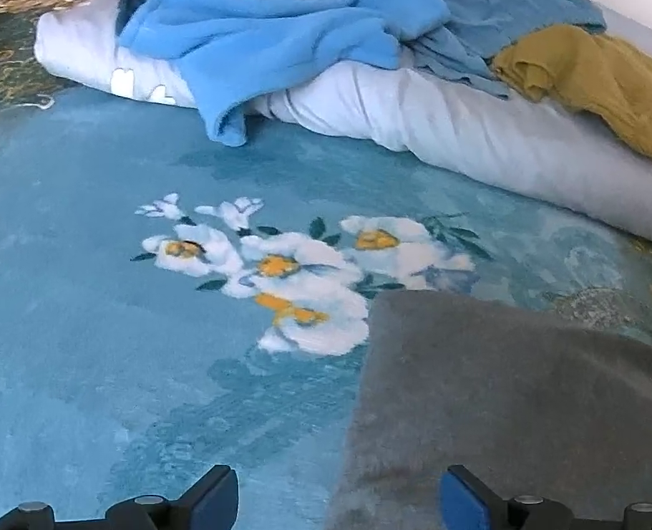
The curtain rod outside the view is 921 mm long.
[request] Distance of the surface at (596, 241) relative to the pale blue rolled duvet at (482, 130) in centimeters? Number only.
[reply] 14
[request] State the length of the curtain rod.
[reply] The curtain rod is 921 mm long.
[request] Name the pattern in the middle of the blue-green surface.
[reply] White flowers with yellow-orange centres
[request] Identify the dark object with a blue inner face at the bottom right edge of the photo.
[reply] It is one of the gripper's fingers.
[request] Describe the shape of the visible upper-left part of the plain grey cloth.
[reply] It forms a slightly rounded corner.
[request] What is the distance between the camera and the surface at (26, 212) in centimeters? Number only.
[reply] 37
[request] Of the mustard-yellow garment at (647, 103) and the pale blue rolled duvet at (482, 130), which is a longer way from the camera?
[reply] mustard-yellow garment
